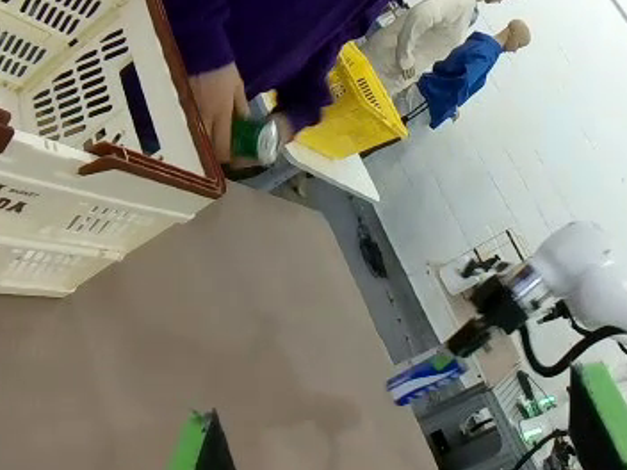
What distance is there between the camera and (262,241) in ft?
3.214

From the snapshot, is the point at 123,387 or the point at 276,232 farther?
the point at 276,232

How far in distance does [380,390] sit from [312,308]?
0.201 metres

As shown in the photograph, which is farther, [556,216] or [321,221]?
[556,216]

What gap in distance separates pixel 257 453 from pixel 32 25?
1.652ft

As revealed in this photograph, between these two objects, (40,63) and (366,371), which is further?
(366,371)

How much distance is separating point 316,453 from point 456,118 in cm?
331.7

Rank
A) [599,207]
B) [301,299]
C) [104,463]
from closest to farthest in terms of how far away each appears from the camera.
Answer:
[104,463], [301,299], [599,207]

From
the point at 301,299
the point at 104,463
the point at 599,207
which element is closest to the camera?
the point at 104,463

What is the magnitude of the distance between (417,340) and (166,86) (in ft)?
10.186

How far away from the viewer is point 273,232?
102.5 centimetres

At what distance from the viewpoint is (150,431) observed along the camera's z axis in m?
0.579

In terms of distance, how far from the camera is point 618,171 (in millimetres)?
3441

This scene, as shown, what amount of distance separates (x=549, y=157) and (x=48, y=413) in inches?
139.93

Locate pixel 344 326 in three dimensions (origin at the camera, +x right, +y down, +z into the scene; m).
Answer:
(0.051, 0.153, 1.067)

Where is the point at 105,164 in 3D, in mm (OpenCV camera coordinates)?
(-129, -42, 386)

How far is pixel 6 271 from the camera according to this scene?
18.10 inches

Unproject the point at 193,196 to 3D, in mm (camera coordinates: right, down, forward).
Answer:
(-90, -28, 479)

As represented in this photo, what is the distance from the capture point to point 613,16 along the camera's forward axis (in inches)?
134.96

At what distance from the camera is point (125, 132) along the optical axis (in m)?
0.550

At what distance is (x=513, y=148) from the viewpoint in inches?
145.26

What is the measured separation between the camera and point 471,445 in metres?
2.374

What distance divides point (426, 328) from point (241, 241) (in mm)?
2886
